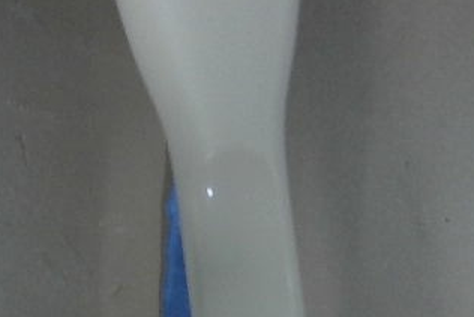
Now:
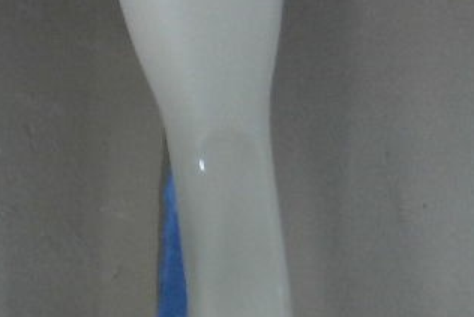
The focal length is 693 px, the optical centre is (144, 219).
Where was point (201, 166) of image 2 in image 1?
[209, 183]
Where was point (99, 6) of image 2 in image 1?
[96, 7]
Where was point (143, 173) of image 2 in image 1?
[144, 186]
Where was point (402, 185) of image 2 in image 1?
[424, 198]
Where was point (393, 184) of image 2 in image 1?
[414, 196]
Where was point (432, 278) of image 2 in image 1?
[454, 296]
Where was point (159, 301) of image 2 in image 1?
out of view
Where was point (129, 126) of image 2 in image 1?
[129, 136]
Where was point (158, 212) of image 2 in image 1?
[160, 227]
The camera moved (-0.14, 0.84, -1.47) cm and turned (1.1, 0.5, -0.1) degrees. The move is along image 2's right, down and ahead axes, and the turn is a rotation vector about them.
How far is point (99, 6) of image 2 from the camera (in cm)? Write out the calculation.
In image 1: (96, 7)
Lens distortion: small
With the camera's turn undone = (96, 7) rotated by (-1.1, -0.5, 0.1) degrees = (91, 21)
Shift in y = 21 − 6 = 15 px
Pixels from centre = 21 − 219 = -198 px
Depth = (focal length × move down − pixels from centre × move ahead) / shift = (693 × 0.84 − (-198) × (-1.47)) / 15 = (582.12 − 291.06) / 15 = 291.06 / 15 = 19.4 cm
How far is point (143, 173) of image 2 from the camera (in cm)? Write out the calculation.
In image 1: (144, 186)
Lens distortion: small
With the camera's turn undone = (144, 186) rotated by (-1.1, -0.5, 0.1) degrees = (138, 199)
Shift in y = 199 − 173 = 26 px
Pixels from centre = 199 − 219 = -20 px
Depth = (focal length × move down − pixels from centre × move ahead) / shift = (693 × 0.84 − (-20) × (-1.47)) / 26 = (582.12 − 29.4) / 26 = 552.72 / 26 = 21.3 cm
